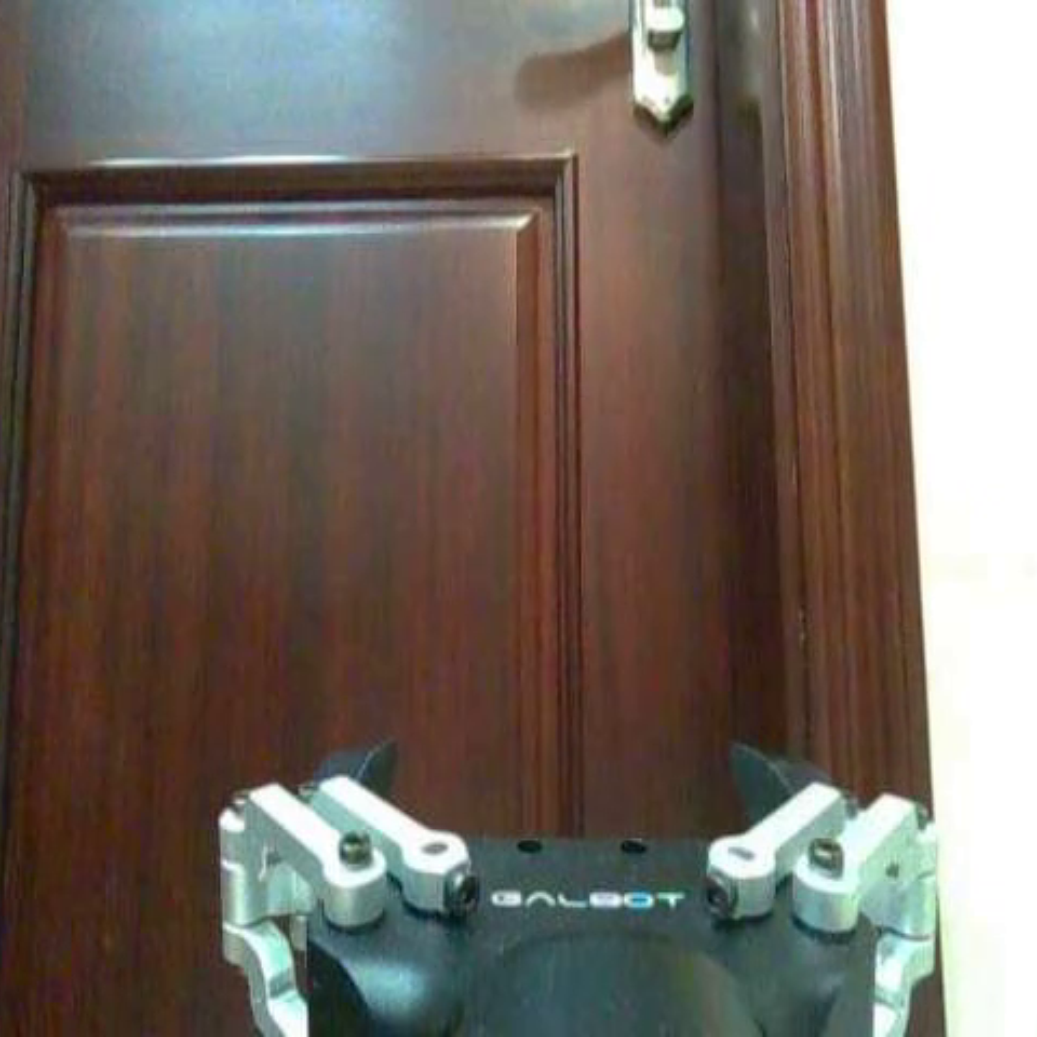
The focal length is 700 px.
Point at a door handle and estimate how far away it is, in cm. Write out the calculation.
Position in the image: (662, 96)
Edges: (634, 65), (688, 63)
Size in the image = √((688 − 634)² + (65 − 63)²) = 54 px
Real size ≈ 4.3 cm
Distance from the camera = focal length × real size ÷ size in the image = 700 × 4.3 ÷ 54 = 55.7 cm
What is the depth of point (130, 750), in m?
0.514
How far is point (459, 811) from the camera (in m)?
0.512
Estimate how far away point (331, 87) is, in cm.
56.6
